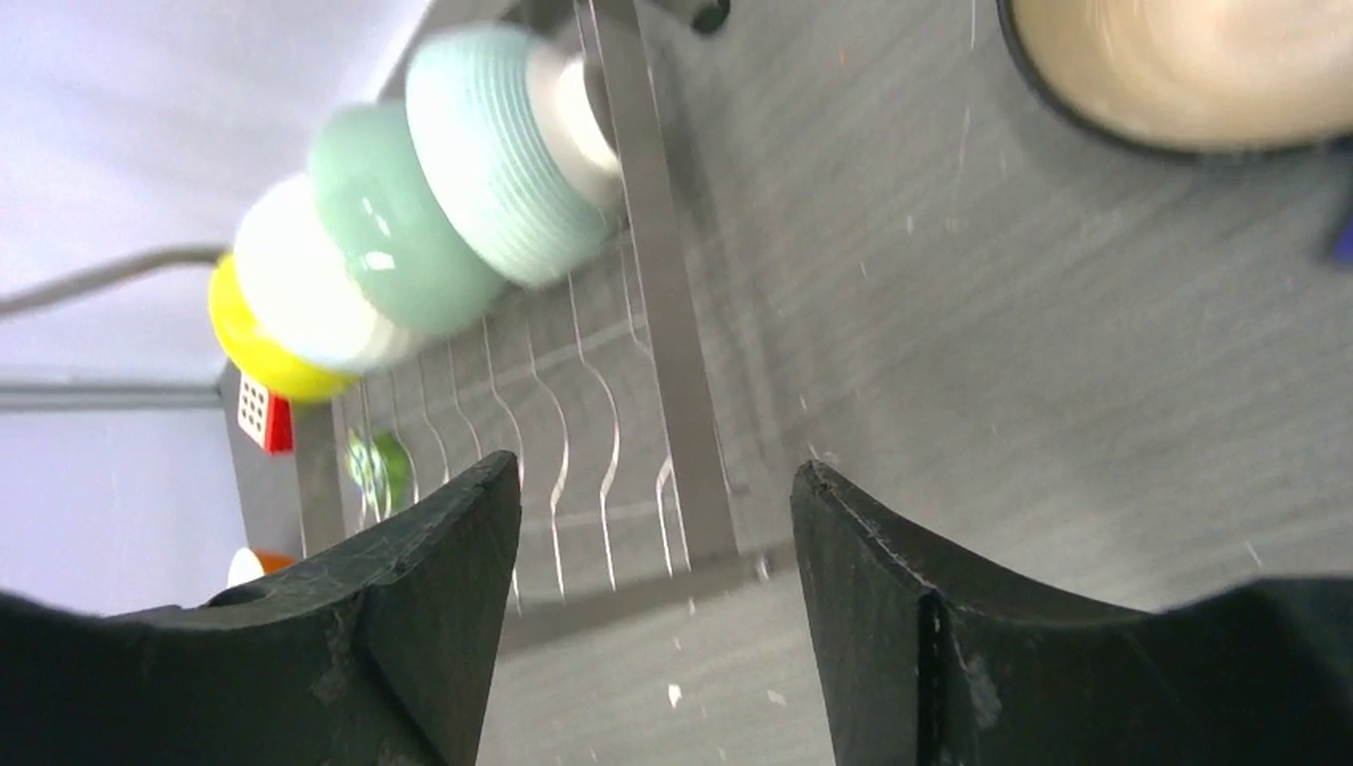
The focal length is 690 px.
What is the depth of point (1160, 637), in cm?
4.2
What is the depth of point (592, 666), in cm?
39.7
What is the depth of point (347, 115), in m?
0.314
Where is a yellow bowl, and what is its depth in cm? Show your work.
Location: (289, 375)
Edge pixels: (211, 286), (321, 399)
Apparent size = sqrt((321 - 211)**2 + (399 - 286)**2) = 158 px
Actual size ~ 8.8 cm
Depth = focal length * actual size / apparent size = 690 * 8.8 / 158 = 38.4 cm
